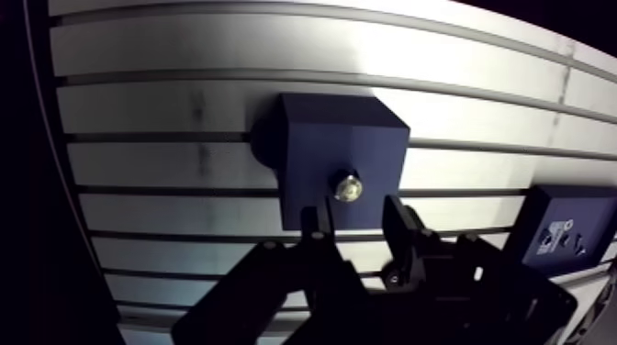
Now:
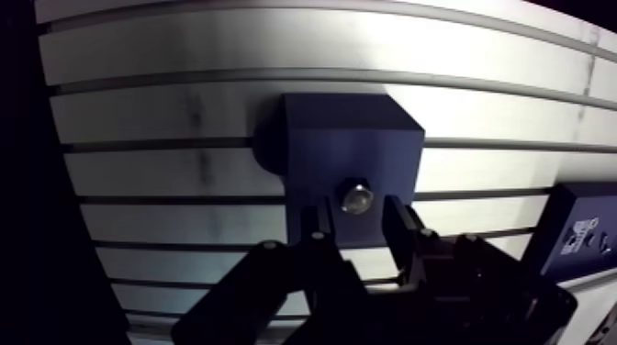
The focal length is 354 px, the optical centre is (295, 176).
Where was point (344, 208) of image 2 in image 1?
[337, 197]
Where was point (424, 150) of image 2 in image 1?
[409, 149]
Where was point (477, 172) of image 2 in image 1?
[457, 172]
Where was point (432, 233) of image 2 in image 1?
on the gripper
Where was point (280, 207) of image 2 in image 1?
[274, 200]
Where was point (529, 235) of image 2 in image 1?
[506, 234]
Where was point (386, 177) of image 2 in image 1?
[374, 171]
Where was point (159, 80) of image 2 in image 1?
[164, 76]
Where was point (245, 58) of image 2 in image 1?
[247, 59]
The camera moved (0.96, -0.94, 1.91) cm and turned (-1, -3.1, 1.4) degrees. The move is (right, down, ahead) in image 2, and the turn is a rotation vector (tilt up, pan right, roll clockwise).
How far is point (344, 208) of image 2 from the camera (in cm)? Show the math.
Match in image 1: (337, 197)
Lens distortion: small
Corrected for the turn = (337, 197) rotated by (1, 3.1, -1.4) degrees = (357, 190)
Shift in y = 190 − 208 = -18 px
Pixels from centre = 190 − 176 = 14 px
Depth = (focal length × move down − pixels from centre × move ahead) / shift = (354 × (-0.94) − 14 × 1.91) / (-18) = (-332.76 − 26.74) / (-18) = -359.5 / (-18) = 20.0 cm
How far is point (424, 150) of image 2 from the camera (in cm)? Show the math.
Match in image 1: (409, 149)
Lens distortion: too large to triangulate
Estimated depth ≈ 26.4 cm
